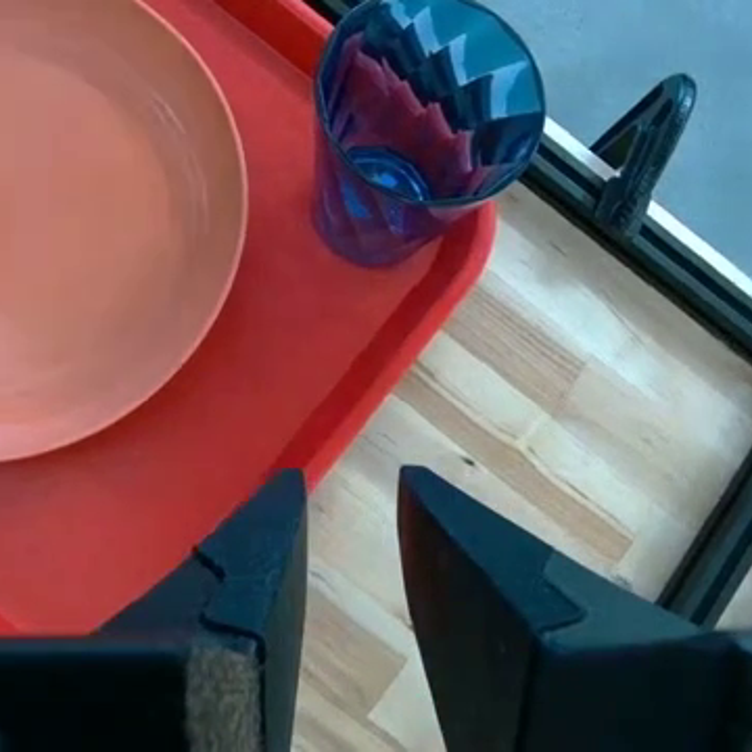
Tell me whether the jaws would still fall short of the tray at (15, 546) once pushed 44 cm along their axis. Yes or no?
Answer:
no
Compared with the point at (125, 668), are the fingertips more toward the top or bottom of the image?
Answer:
top
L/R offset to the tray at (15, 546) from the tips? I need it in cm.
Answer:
14.5 cm left
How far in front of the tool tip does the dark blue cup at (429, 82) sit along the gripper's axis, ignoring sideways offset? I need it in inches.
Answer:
8.8 in
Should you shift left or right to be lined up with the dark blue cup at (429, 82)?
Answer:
right
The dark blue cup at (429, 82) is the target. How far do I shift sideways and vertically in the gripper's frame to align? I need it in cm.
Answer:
4.7 cm right, then 7.3 cm up
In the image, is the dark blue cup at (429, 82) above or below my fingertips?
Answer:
above
